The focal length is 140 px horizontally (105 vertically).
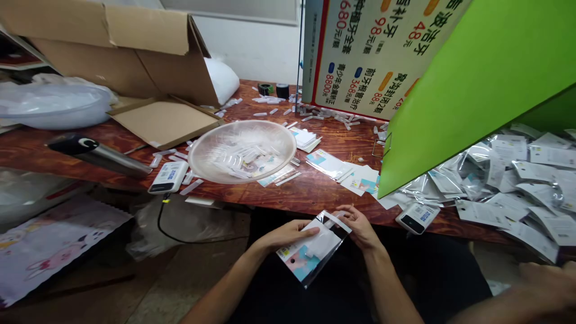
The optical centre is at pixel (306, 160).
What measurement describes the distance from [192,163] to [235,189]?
0.165 meters

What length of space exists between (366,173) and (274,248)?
17.15 inches

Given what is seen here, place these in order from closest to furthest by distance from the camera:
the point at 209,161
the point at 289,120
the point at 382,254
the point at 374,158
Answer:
1. the point at 382,254
2. the point at 209,161
3. the point at 374,158
4. the point at 289,120

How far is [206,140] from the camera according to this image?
1.666ft

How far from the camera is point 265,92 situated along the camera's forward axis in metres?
0.951

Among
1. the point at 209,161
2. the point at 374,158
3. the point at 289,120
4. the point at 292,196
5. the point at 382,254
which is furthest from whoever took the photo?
the point at 289,120

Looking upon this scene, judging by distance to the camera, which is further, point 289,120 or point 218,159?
point 289,120

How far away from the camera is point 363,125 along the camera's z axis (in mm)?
797

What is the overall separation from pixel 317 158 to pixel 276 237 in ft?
1.253

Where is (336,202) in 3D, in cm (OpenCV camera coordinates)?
(9.7, 18.1, 46.6)

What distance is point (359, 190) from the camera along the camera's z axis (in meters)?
0.504

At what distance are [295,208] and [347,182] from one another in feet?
0.729

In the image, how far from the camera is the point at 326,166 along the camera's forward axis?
56.8cm

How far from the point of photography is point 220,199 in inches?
18.00

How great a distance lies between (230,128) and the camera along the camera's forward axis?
55.8 cm

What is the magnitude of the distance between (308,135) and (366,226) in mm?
520

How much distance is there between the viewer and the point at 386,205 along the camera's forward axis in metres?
0.477

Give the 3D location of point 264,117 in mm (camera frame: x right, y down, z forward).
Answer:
(-230, -315, 790)

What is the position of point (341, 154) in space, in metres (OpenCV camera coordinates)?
(0.153, -0.037, 0.625)

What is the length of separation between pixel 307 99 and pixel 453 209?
0.943 metres

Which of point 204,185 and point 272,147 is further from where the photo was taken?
point 272,147

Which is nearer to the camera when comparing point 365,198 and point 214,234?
point 365,198

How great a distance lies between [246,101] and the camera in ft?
2.995
